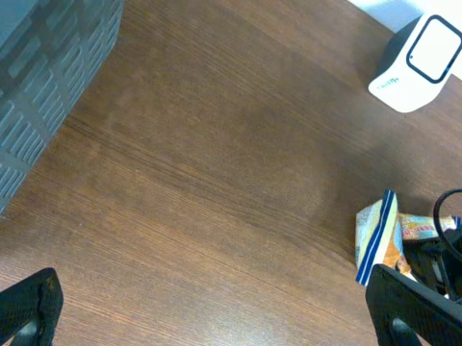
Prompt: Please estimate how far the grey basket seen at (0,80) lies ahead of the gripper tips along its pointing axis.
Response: Around 3.8 in to go.

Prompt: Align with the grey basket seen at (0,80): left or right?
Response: My answer: left.

